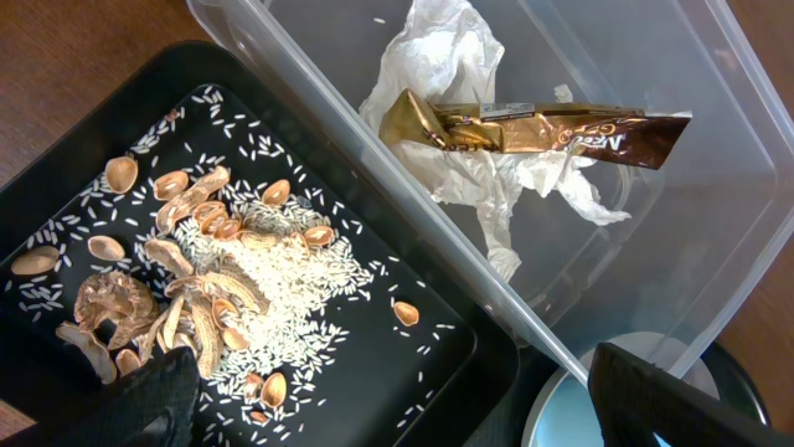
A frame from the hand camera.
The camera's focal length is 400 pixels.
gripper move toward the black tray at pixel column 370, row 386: left 2 centimetres, down 15 centimetres, forward 12 centimetres
